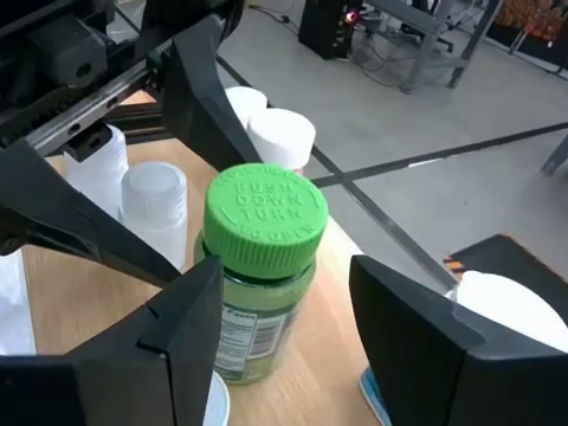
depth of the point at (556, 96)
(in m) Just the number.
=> 3.684
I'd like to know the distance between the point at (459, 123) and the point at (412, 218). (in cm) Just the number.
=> 132.4
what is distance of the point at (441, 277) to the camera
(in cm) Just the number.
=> 167.5
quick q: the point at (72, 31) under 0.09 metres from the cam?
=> No
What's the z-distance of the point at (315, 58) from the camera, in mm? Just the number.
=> 3360
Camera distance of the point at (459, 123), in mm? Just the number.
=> 2877
